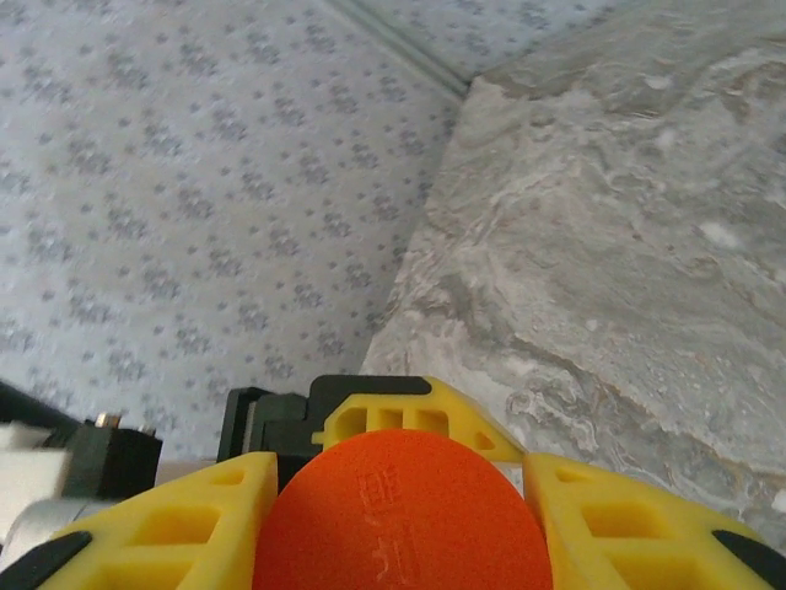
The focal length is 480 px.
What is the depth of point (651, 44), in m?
0.462
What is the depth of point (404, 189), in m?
0.782
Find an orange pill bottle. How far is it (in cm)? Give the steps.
Location: (400, 518)
Edges: (273, 509), (528, 509)
Size in the image = 528 - 273 = 255 px
Real size: about 4.2 cm
Depth = focal length * real size / size in the image = 480 * 4.2 / 255 = 7.9 cm
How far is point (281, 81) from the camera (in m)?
0.673
